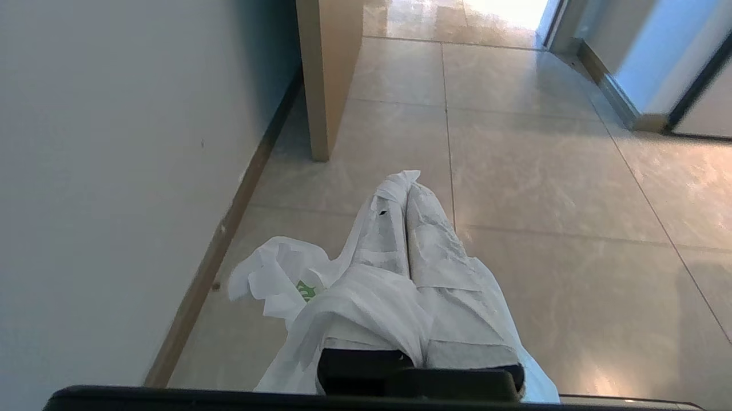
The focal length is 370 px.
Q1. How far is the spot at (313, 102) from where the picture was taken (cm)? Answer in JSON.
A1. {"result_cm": 105}

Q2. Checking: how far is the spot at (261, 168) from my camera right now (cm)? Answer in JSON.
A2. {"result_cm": 116}

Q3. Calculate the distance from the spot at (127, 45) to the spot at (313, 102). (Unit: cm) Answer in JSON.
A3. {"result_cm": 54}

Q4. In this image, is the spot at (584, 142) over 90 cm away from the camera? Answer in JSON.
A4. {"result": true}

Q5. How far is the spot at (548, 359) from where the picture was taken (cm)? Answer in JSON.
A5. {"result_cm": 79}

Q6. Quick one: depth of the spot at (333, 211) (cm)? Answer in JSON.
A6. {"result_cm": 107}

